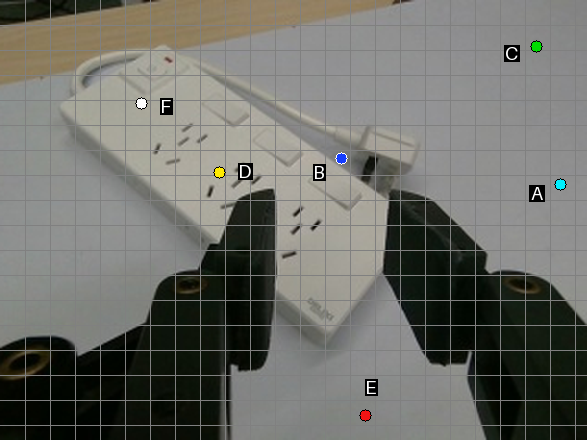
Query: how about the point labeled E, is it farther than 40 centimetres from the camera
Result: nope
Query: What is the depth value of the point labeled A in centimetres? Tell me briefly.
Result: Depth: 27.3 centimetres.
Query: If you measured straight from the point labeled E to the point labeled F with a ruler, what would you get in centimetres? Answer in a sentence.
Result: It's about 22.4 centimetres.
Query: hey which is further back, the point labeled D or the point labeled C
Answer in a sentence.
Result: That's the point labeled C.
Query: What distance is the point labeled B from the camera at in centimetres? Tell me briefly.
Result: Around 27.5 centimetres.
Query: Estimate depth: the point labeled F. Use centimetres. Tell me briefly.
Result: About 25.3 centimetres from the camera.
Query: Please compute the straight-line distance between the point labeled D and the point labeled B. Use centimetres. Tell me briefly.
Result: roughly 9.0 centimetres
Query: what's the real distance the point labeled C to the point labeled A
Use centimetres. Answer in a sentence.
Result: I'd say 15.6 centimetres.
